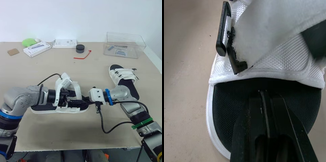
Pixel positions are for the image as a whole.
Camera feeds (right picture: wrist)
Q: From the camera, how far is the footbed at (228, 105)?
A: 9.2 centimeters.
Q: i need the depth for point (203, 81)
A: 12.1 centimeters.
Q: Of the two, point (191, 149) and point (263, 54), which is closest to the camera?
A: Point (263, 54).
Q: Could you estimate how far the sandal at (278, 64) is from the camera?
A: 8.3 centimeters.
